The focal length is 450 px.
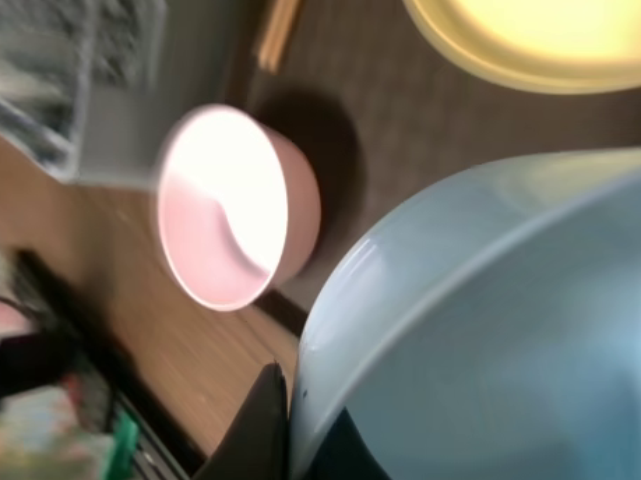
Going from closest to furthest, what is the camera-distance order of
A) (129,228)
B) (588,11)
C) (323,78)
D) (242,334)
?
(588,11)
(323,78)
(242,334)
(129,228)

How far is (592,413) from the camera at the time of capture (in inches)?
4.91

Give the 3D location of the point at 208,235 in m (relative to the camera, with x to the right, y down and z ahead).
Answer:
(-0.081, -0.004, 0.322)

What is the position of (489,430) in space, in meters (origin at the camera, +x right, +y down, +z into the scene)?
(0.046, 0.053, 0.129)

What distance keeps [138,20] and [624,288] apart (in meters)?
0.291

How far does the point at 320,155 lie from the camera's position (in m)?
0.269

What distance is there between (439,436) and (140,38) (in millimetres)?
282

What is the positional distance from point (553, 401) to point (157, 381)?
1.136 feet

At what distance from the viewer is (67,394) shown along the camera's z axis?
0.448 m

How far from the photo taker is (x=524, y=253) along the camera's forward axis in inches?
4.56

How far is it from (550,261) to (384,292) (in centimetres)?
6.1

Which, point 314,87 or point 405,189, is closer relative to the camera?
point 405,189

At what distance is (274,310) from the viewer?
0.983 feet

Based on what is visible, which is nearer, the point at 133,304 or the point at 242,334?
the point at 242,334

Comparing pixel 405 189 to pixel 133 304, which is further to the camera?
pixel 133 304

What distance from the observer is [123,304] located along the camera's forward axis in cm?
41.5

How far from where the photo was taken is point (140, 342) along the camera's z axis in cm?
40.2

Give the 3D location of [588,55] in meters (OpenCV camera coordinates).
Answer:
(0.105, -0.073, 0.184)

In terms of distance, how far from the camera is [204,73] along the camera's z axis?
0.318m

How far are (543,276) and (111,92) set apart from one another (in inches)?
10.71

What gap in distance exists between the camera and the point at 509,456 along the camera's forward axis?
0.128m

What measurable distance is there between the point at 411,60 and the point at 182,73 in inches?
6.50

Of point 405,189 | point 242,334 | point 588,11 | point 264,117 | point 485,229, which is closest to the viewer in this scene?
point 485,229
